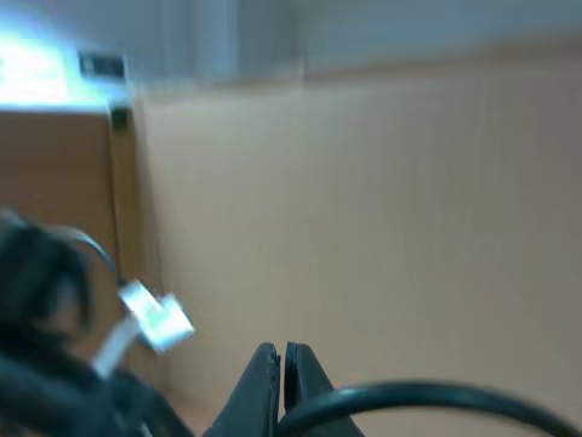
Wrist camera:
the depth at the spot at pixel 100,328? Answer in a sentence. The estimated depth of the spot at pixel 100,328 from the camera is 95.7 cm.
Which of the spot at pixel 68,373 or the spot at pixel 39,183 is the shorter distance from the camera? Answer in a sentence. Of the spot at pixel 68,373 and the spot at pixel 39,183, nearest the camera position is the spot at pixel 68,373.
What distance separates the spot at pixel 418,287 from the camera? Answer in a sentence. The distance from the camera to the spot at pixel 418,287 comes out to 59.8 cm.
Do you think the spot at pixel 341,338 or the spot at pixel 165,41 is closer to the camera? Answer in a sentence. For the spot at pixel 341,338 versus the spot at pixel 165,41, closer to the camera is the spot at pixel 341,338.
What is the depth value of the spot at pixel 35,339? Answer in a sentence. In this image, the depth of the spot at pixel 35,339 is roughly 28.2 cm.
